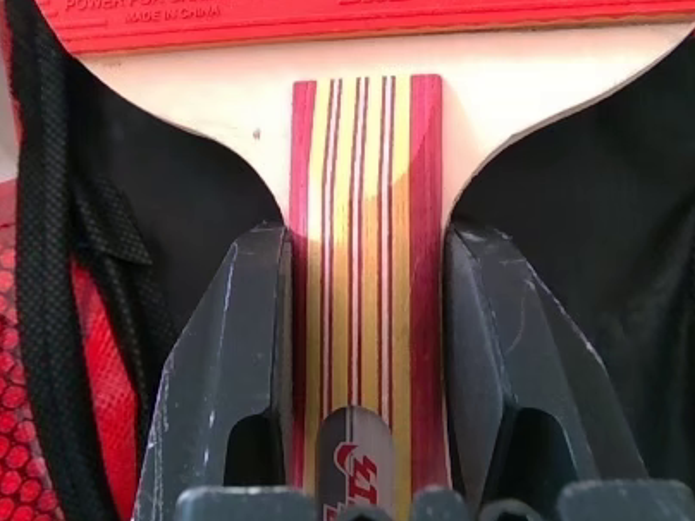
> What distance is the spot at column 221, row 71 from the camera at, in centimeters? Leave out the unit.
11.1
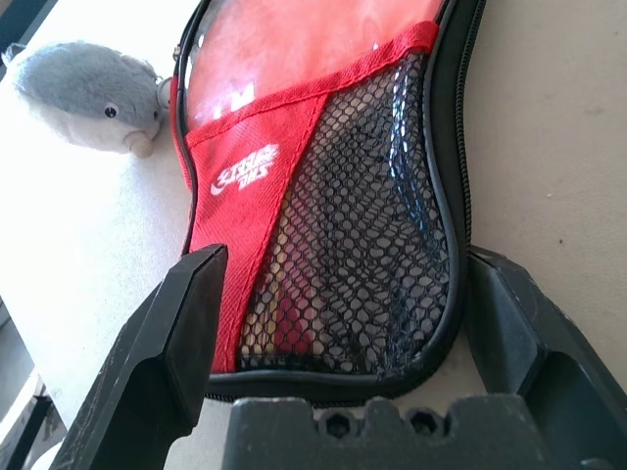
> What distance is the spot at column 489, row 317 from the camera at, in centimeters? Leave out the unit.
9.5
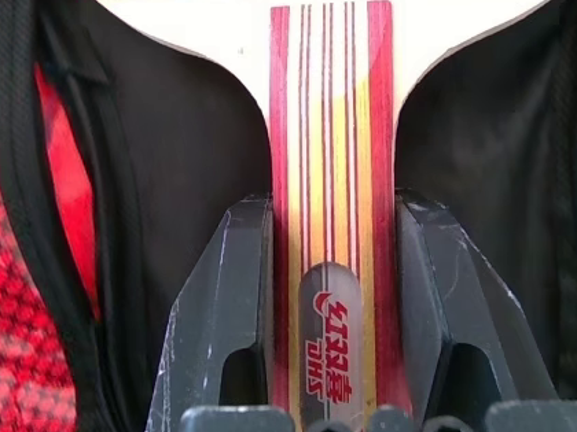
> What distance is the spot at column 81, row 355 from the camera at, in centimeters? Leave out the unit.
13.1
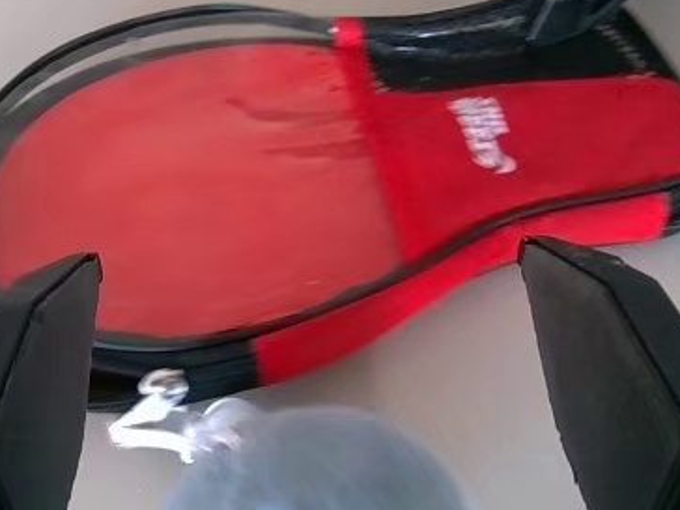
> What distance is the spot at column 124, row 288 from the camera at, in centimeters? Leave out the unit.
24.6
